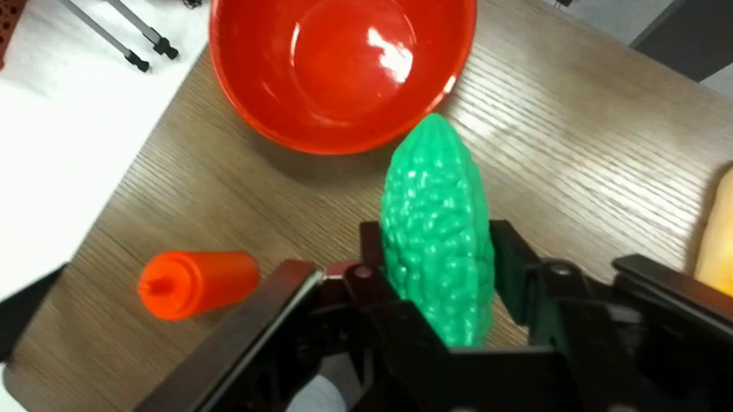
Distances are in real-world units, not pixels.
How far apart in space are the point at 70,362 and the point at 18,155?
42.52 inches

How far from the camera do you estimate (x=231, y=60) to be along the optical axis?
0.287 metres

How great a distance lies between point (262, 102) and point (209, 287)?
0.123 metres

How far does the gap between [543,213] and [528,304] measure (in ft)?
0.550

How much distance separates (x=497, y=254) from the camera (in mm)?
162

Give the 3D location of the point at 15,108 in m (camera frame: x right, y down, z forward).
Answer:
(-0.923, -0.257, 1.157)

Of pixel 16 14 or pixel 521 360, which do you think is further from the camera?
pixel 16 14

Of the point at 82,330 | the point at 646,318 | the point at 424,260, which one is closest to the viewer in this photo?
the point at 646,318

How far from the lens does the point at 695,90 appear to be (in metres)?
0.279

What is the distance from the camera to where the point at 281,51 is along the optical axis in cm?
31.8

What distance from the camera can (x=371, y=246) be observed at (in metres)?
0.146

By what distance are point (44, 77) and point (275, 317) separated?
54.21 inches

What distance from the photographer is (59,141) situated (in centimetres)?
113.4

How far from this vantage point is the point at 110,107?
1.119 meters

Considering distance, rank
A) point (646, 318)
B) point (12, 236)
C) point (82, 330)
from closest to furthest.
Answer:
point (646, 318) → point (82, 330) → point (12, 236)

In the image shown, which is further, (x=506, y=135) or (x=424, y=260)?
(x=506, y=135)

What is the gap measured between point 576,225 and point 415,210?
0.170 meters

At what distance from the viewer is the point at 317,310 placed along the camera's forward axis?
0.382 ft

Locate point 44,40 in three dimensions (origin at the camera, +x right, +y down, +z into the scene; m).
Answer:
(-0.845, -0.436, 1.155)

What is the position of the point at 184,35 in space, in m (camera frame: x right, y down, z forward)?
(-0.453, -0.425, 1.099)

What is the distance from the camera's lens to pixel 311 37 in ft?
1.053

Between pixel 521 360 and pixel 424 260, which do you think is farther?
pixel 424 260

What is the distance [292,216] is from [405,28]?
155mm
